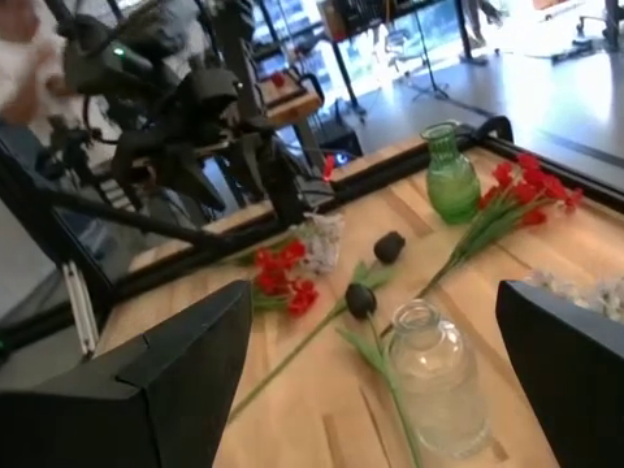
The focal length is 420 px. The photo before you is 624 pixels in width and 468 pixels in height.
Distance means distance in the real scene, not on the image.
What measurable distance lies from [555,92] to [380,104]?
1703 millimetres

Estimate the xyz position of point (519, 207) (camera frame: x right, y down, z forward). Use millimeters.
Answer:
(266, -34, 523)

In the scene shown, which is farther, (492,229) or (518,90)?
(518,90)

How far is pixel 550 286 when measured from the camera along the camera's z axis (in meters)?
0.392

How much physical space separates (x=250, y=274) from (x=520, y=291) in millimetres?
609

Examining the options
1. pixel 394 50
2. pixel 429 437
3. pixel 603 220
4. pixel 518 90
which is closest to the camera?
pixel 429 437

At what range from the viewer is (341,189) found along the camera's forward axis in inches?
30.63

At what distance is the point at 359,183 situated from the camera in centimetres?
77.8

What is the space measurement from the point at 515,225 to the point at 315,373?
307mm

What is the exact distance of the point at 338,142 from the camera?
7.922 ft

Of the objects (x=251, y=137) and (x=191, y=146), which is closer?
(x=191, y=146)

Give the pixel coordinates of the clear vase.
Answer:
(432, 371)

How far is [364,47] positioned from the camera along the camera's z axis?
4057 millimetres

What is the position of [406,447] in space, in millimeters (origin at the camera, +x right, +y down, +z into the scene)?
(78, 176, 343)

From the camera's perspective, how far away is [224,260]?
76.2 centimetres

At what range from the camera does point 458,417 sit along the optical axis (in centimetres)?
29.3

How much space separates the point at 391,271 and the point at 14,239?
10.974 feet

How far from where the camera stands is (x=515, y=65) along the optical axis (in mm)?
3782
